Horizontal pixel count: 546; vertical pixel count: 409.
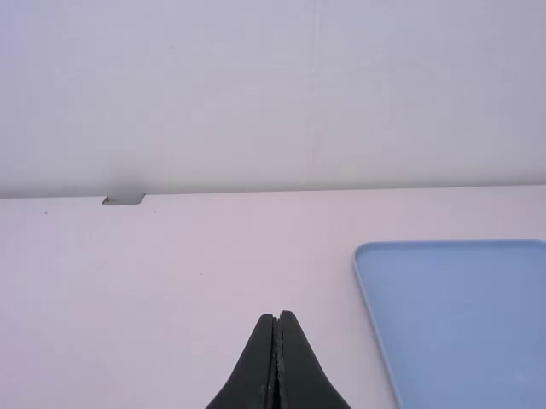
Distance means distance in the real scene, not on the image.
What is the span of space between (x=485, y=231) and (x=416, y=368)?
278mm

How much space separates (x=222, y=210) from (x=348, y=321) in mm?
271

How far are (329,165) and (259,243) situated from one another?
0.213 meters

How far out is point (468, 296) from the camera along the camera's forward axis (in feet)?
1.177

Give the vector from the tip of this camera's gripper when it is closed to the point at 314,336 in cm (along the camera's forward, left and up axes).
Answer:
(23.1, -3.9, -9.0)

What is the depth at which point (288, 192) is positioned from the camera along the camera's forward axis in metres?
0.579

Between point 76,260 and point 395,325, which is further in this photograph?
point 76,260

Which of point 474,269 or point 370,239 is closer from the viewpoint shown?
point 474,269

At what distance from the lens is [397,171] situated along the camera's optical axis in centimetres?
59.3

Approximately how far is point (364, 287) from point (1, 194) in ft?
2.111

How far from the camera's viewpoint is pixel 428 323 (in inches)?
12.95

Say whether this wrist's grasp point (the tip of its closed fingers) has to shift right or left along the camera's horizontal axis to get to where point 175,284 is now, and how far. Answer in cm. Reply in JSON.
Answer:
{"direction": "left", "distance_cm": 11.6}

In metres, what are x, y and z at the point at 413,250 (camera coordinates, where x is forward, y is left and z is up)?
(0.428, -0.178, -0.053)

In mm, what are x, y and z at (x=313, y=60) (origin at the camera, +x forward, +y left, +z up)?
(502, -59, 223)

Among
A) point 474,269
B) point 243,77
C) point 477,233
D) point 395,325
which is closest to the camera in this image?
point 395,325

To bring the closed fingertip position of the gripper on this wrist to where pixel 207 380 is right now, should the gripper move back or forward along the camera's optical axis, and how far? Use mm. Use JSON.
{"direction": "forward", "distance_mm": 193}

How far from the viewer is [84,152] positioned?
564 millimetres

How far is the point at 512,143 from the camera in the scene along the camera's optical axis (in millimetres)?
571

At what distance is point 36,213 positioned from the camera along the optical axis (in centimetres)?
52.5

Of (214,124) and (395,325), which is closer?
(395,325)

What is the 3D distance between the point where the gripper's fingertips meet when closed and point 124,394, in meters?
0.252

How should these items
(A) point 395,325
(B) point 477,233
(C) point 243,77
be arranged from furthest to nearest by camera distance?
(C) point 243,77 → (B) point 477,233 → (A) point 395,325

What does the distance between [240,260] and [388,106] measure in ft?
1.125

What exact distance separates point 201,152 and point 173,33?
0.183 metres

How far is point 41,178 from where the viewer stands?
58.4cm

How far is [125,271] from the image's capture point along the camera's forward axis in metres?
0.407

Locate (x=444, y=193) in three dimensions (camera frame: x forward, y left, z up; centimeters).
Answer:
(56.6, -28.9, 2.5)
